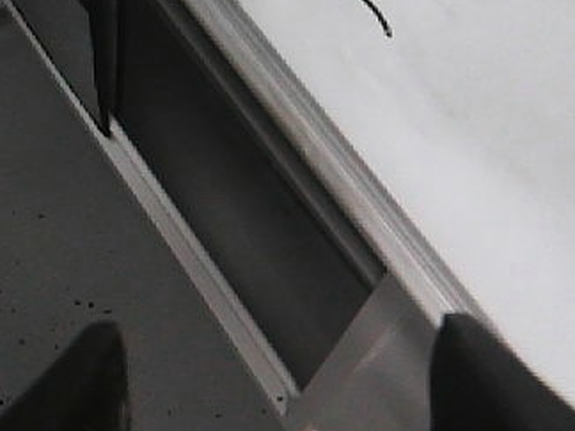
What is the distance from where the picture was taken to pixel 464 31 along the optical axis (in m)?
0.306

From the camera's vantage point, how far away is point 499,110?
304mm

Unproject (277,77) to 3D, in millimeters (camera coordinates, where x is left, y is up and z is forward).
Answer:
(4, 57, 356)

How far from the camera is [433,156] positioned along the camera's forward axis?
323mm

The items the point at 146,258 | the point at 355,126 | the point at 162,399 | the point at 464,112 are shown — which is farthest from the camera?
the point at 146,258

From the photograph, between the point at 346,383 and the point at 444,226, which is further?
the point at 346,383

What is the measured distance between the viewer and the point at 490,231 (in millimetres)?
316

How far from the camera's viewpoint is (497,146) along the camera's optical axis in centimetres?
30.8

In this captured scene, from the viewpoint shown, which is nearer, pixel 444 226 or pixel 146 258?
pixel 444 226

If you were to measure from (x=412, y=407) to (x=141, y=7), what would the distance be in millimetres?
313

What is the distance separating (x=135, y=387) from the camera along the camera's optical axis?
113.2cm

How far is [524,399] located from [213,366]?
3.578 feet

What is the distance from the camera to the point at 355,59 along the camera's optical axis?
0.336 meters

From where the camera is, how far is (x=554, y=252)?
0.994 ft

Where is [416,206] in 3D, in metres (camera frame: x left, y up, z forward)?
(-0.049, 0.003, 0.332)

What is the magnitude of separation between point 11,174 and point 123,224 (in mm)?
173

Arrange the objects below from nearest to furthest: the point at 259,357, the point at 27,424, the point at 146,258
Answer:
the point at 27,424 < the point at 259,357 < the point at 146,258

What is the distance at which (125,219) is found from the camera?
4.018 feet

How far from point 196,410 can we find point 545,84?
0.912 m

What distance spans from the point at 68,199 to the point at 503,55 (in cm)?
100.0

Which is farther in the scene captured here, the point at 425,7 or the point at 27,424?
the point at 425,7

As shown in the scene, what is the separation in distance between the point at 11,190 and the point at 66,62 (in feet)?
1.639

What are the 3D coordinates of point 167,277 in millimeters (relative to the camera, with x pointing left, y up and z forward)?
(164, -84, 1201)
